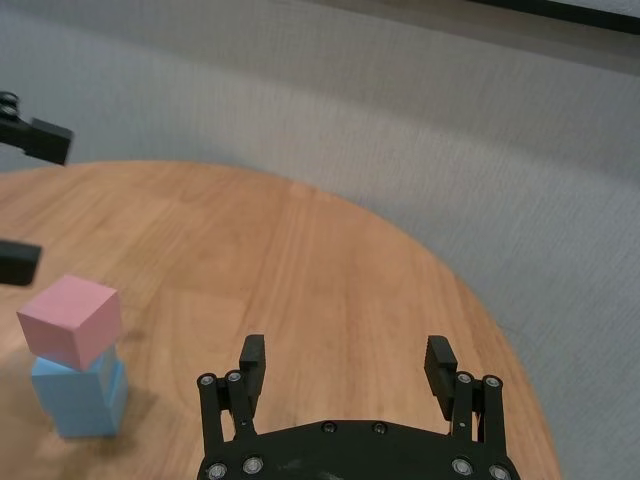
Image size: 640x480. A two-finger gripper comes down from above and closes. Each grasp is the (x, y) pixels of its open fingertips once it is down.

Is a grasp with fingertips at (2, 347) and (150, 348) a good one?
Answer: Yes

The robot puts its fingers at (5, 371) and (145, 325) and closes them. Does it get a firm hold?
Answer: Yes

